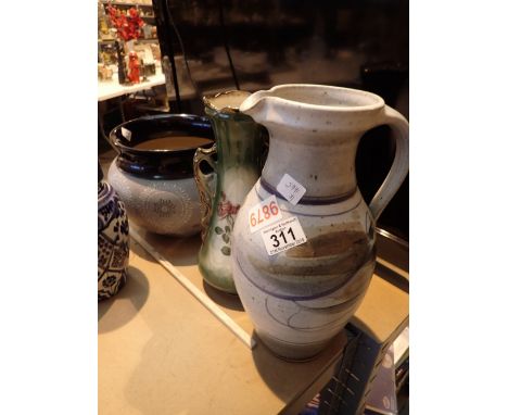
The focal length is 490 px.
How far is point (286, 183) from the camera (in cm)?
52.9
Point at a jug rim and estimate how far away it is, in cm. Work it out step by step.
Location: (312, 105)
Opposite edges: (248, 97), (383, 100)
Span in the image = √((383 - 248)² + (100 - 97)²) = 135 px
Physical span ≈ 14.4 cm
Distance = focal length · physical span / span in the image = 490 · 14.4 / 135 = 52.3 cm
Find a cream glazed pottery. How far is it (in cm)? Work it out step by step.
Location: (324, 215)
Opposite edges: (291, 359), (332, 87)
Span in the image = √((332 - 291)² + (359 - 87)²) = 275 px
Physical span ≈ 29.7 cm
Distance = focal length · physical span / span in the image = 490 · 29.7 / 275 = 52.9 cm
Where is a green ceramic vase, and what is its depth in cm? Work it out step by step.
Location: (227, 181)
Opposite edges: (214, 286), (236, 90)
Span in the image = √((236 - 214)² + (286 - 90)²) = 197 px
Physical span ≈ 26.5 cm
Distance = focal length · physical span / span in the image = 490 · 26.5 / 197 = 65.9 cm
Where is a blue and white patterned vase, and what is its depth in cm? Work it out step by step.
Location: (111, 240)
Opposite edges: (99, 166), (112, 296)
Span in the image = √((112 - 99)² + (296 - 166)²) = 131 px
Physical span ≈ 18.0 cm
Distance = focal length · physical span / span in the image = 490 · 18.0 / 131 = 67.3 cm
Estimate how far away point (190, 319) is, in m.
0.690
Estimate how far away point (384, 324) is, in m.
0.698
